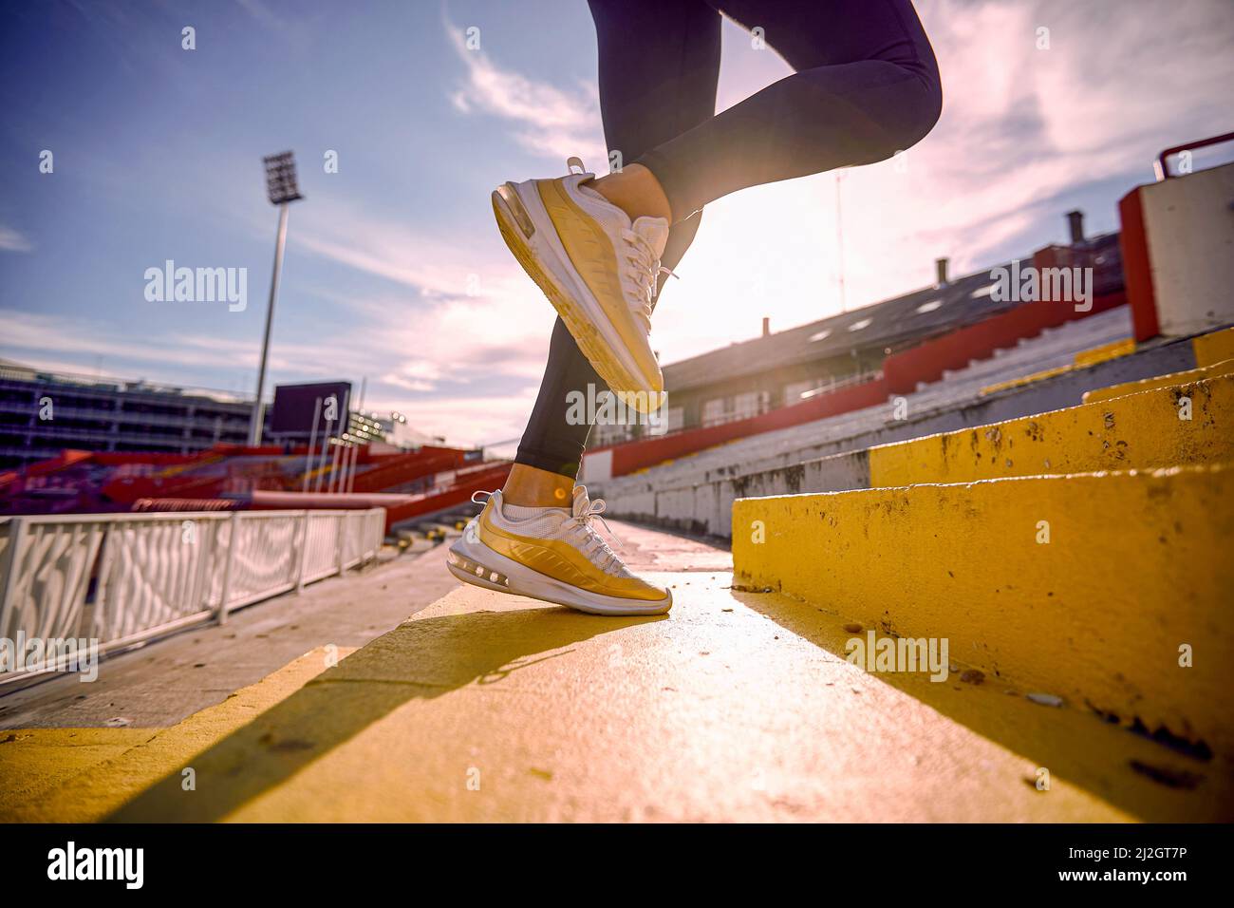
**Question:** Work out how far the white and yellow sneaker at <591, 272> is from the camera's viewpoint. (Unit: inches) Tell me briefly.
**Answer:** Roughly 23.7 inches from the viewpoint.

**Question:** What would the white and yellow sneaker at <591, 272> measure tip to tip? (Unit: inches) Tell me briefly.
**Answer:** close to 9.8 inches

